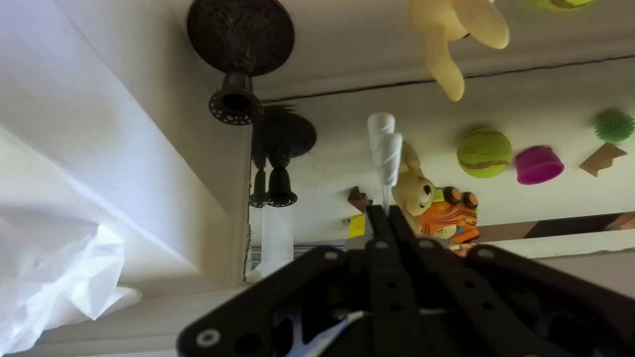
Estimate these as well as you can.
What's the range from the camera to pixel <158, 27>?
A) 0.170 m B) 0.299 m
B
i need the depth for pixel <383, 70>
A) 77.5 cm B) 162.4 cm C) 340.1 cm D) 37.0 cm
D
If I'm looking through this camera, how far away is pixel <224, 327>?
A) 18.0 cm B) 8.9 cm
B
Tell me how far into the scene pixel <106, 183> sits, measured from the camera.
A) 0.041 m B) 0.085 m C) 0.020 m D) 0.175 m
D
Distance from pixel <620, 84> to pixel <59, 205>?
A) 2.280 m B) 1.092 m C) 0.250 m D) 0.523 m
D
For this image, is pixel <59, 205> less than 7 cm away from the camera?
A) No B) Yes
A
